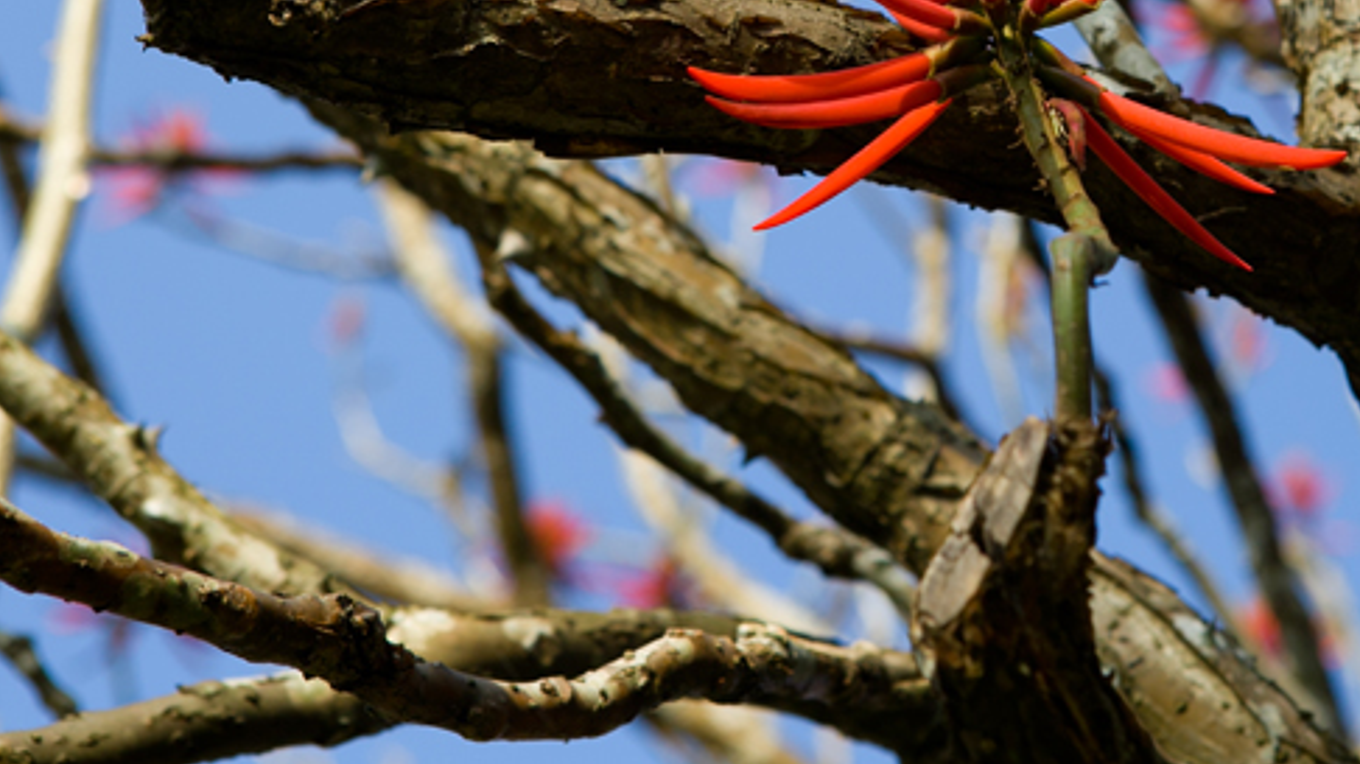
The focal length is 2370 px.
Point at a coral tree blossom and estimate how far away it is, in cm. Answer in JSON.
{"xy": [975, 12], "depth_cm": 48.8}
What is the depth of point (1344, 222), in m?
0.61
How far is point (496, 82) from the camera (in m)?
0.56
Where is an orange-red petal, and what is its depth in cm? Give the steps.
Location: (1213, 138)
Edges: (1101, 107), (1330, 166)
Apparent size = sqrt((1330 - 1101)**2 + (166 - 107)**2) = 236 px
Real size ~ 5.0 cm
Distance = focal length * real size / apparent size = 2370 * 5.0 / 236 = 50.2 cm
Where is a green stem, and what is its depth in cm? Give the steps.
Location: (1075, 236)
Edges: (1020, 34), (1092, 415)
Apparent size = sqrt((1092 - 1020)**2 + (415 - 34)**2) = 388 px
Real size ~ 7.6 cm
Distance = focal length * real size / apparent size = 2370 * 7.6 / 388 = 46.4 cm
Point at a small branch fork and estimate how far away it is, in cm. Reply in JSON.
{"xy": [390, 667], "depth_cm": 49.5}
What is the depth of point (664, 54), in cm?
56.8
